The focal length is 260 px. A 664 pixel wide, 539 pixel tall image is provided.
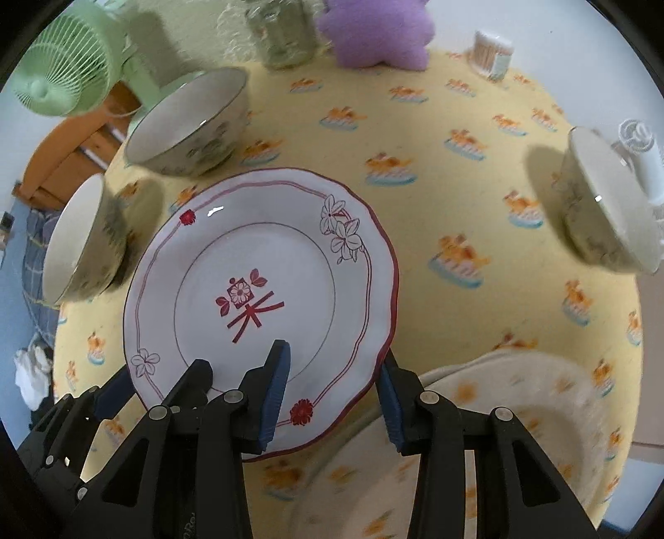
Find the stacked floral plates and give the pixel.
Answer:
(539, 408)

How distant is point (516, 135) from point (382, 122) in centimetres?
14.5

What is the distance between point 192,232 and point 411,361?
16.8 centimetres

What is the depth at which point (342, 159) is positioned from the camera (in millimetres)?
188

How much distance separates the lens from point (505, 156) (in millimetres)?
172

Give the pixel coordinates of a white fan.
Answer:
(635, 137)

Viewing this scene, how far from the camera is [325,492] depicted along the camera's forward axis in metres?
0.09

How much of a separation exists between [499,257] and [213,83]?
0.945ft

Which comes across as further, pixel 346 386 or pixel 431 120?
pixel 431 120

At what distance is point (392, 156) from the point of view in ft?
0.60

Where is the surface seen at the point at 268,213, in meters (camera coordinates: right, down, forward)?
(-0.040, -0.046, 0.160)

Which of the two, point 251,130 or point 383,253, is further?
point 251,130

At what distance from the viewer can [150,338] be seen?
13.5 centimetres

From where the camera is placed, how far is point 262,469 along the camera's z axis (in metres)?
0.13

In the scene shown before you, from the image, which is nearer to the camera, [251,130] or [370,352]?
[370,352]

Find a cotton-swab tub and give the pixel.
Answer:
(491, 54)

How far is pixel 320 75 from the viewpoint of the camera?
235mm

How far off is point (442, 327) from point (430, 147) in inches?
5.82

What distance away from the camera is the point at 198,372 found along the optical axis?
0.12 meters

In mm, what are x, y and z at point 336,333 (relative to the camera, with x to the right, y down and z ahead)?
(3, 25, 128)
